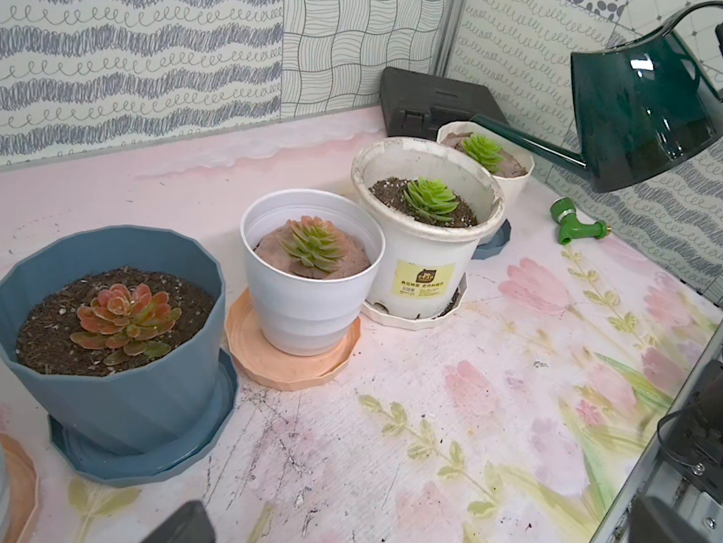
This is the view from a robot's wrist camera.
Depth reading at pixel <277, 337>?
43.2 cm
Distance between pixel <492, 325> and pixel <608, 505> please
21.6 cm
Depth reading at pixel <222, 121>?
76.1 cm
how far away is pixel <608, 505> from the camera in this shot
38.9 cm
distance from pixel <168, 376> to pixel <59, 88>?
47.6 cm
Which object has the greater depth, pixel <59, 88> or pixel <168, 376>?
pixel <59, 88>
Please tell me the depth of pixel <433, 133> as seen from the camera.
78.8 cm
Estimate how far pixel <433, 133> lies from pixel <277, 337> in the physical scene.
50.9 cm
